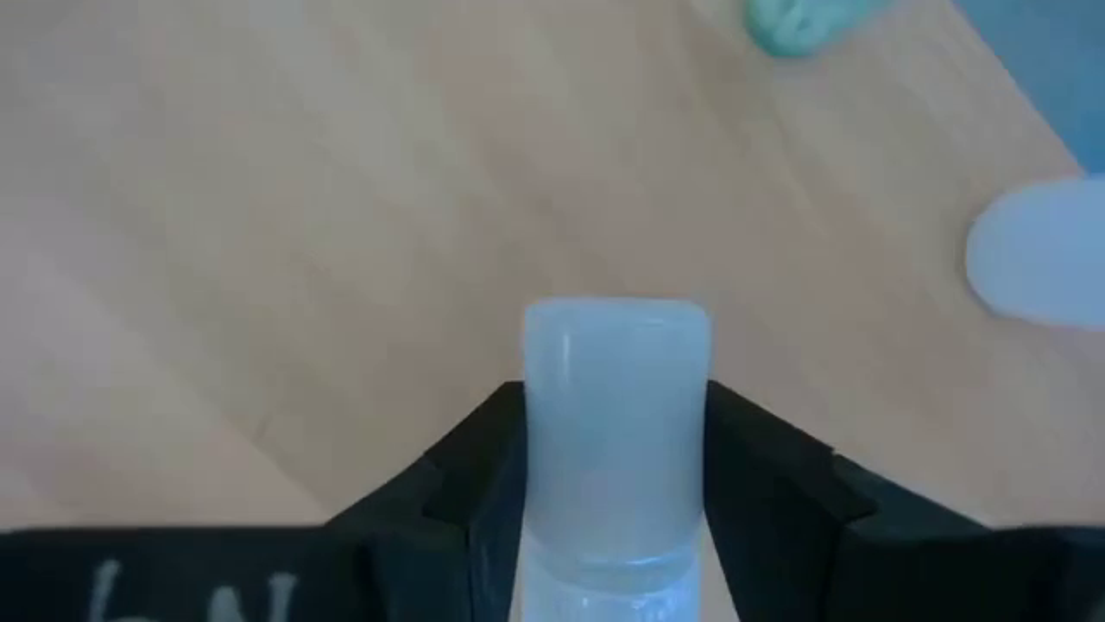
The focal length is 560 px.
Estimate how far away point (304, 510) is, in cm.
13.8
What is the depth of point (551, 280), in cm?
13.5
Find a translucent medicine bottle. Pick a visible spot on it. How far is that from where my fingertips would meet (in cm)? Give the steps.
Where the fingertips would meet: pixel (604, 404), depth ≈ 10.9 cm
Translucent medicine bottle: pixel (615, 431), depth ≈ 9.0 cm
Forward = object depth - fingertip depth = 9.0 - 10.9 = -1.9 cm
Right of the fingertips ≈ 0.0 cm
Down from the fingertips ≈ 0.1 cm
Distance = sqrt(forward^2 + right^2 + down^2) = sqrt((-1.9)^2 + 0.0^2 + 0.1^2) = 1.9 cm
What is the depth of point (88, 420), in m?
0.132
